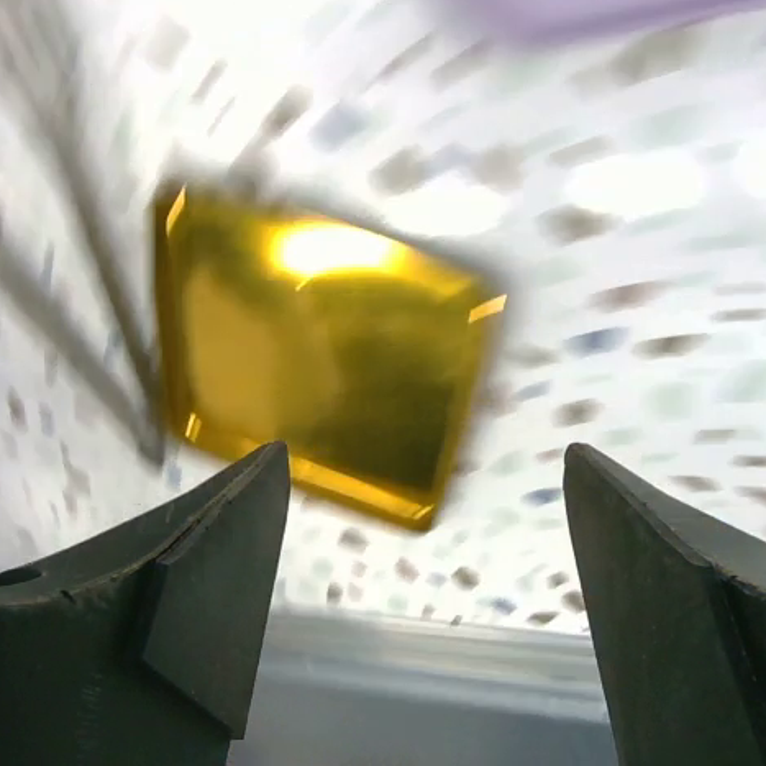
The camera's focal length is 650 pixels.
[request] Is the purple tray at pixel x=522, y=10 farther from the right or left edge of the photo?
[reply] Left
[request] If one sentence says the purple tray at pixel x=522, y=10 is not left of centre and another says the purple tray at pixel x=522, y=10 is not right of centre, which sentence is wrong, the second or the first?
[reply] The second
